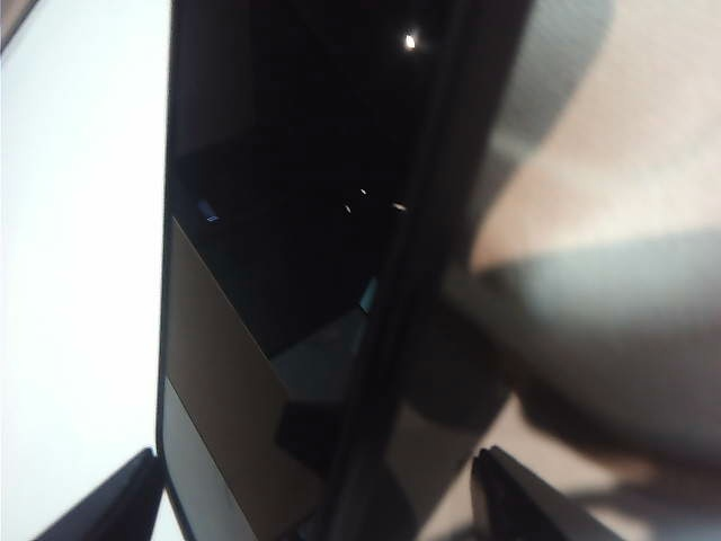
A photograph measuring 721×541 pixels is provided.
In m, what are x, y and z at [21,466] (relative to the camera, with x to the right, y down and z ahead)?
(-0.156, 0.089, 0.232)

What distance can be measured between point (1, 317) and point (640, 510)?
332mm

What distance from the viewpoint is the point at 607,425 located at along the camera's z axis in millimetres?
94

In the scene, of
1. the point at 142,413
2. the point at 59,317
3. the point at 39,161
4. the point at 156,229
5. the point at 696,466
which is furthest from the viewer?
the point at 39,161

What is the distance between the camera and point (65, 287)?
25.1 centimetres

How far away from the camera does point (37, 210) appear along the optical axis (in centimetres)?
30.4

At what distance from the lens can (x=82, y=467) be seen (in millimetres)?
199

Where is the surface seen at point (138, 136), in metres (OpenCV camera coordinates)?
(-0.108, -0.063, 0.244)

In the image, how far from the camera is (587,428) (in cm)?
9.6

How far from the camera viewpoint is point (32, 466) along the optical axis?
0.23m

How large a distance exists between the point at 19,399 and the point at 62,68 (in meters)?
0.22

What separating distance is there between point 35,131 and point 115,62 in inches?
4.14

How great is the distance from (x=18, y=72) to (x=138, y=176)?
0.921ft

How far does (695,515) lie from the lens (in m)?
0.08

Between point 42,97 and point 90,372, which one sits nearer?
point 90,372

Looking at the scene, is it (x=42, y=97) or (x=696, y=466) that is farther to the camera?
(x=42, y=97)

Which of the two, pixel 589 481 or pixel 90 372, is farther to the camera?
pixel 90 372

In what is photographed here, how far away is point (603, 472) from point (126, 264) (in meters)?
0.20

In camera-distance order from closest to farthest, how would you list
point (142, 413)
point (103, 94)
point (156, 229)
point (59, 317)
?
point (142, 413), point (156, 229), point (59, 317), point (103, 94)

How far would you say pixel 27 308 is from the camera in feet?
0.90

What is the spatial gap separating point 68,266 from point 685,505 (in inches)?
10.50

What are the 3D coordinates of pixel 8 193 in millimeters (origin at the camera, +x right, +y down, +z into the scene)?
(-243, -51, 348)

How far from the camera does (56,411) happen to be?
22.4 centimetres
